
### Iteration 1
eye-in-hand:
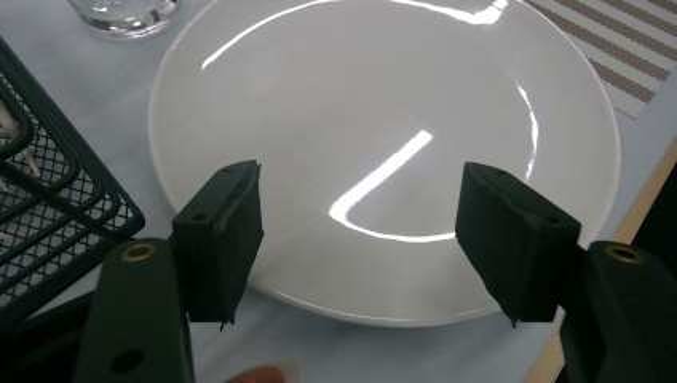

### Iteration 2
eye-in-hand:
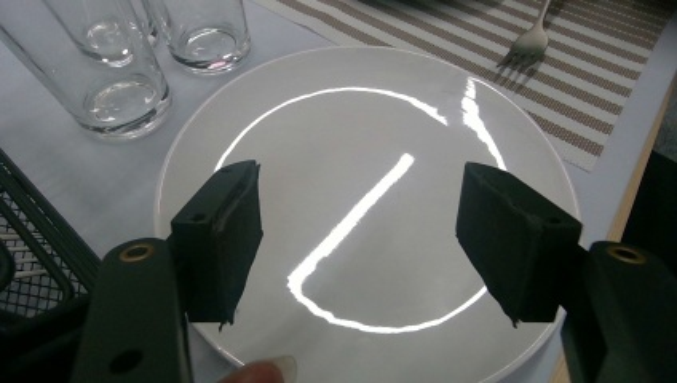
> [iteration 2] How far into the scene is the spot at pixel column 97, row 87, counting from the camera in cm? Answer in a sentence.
The distance between the lens and the spot at pixel column 97, row 87 is 18.1 centimetres.
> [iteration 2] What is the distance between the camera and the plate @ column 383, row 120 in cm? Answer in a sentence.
Measured from the camera, the plate @ column 383, row 120 is 21.5 centimetres away.
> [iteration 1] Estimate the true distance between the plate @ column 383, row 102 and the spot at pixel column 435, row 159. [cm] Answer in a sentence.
Taking depth into account, the plate @ column 383, row 102 and the spot at pixel column 435, row 159 are 4.0 centimetres apart.
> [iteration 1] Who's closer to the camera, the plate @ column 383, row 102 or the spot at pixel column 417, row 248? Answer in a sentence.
Comparing the plate @ column 383, row 102 with the spot at pixel column 417, row 248, the nearer to the camera is the spot at pixel column 417, row 248.
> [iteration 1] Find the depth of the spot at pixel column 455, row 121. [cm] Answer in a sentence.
The spot at pixel column 455, row 121 appears at a camera distance of 17.1 centimetres.
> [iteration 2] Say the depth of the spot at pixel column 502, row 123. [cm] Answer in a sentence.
Relative to the camera, the spot at pixel column 502, row 123 sits at a depth of 20.2 centimetres.
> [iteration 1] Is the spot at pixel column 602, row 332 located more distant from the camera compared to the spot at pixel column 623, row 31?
nope
